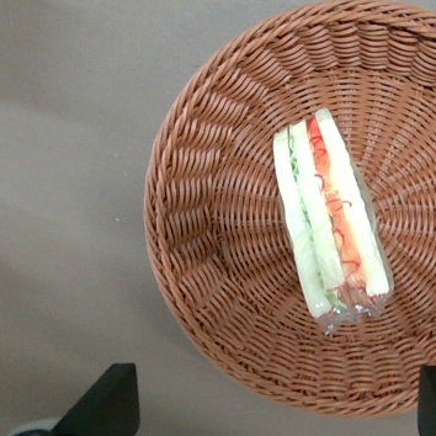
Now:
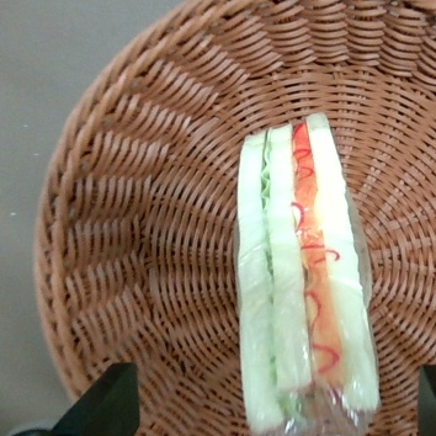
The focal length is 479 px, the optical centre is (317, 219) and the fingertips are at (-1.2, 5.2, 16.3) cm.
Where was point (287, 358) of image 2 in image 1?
[327, 269]
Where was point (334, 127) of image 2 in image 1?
[336, 116]
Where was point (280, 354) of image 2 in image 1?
[322, 268]
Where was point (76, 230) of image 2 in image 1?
[170, 220]
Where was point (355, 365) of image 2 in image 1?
[371, 267]
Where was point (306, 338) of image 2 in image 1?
[337, 256]
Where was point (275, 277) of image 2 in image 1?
[311, 224]
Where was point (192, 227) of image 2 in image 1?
[247, 206]
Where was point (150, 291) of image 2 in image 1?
[225, 257]
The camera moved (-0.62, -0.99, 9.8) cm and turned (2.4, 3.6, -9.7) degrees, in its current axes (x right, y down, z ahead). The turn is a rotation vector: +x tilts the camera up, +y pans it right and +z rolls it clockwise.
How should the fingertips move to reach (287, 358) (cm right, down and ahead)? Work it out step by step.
In image 1: (327, 269)
Lens distortion: small
Corrected for the turn = (327, 269) rotated by (-2.4, -3.6, 9.7) degrees = (287, 288)
Shift in y = 288 - 358 = -70 px
Pixels from centre = 288 - 219 = 69 px
Depth = (focal length · move down - pixels from centre · move ahead) / shift = (479 · (-0.99) - 69 · 9.8) / (-70) = (-474.21 - 676.2) / (-70) = -1150.41 / (-70) = 16.4 cm
Right of the camera = (x - centre x) · depth / focal length = (287 - 317) · 16.4 / 479 = -1.0 cm
Down from the camera = (y - centre y) · depth / focal length = (358 - 219) · 16.4 / 479 = 4.8 cm
From the fingertips = (right, down, depth) - fingertips = (-1.0, 4.8, 16.4) - (-1.2, 5.2, 16.3) = (0.2, -0.4, 0.1) cm
Is that point where the fingertips would close? yes
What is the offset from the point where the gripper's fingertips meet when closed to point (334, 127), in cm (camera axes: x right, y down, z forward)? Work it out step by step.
In image 1: (336, 116)
Lens distortion: small
Corrected for the turn = (336, 116) rotated by (-2.4, -3.6, 9.7) degrees = (321, 139)
Shift in x = 321 - 334 = -13 px
Pixels from centre = 321 - 317 = 4 px
Depth = (focal length · move right - pixels from centre · move ahead) / shift = (479 · (-0.62) - 4 · 9.8) / (-13) = (-296.98 - 39.2) / (-13) = -336.18 / (-13) = 25.9 cm
Right of the camera = (x - centre x) · depth / focal length = (334 - 317) · 25.9 / 479 = 0.9 cm
Down from the camera = (y - centre y) · depth / focal length = (127 - 219) · 25.9 / 479 = -5.0 cm
From the fingertips = (right, down, depth) - fingertips = (0.9, -5.0, 25.9) - (-1.2, 5.2, 16.3) = (2.1, -10.2, 9.6) cm
Is that point where the fingertips would close? no
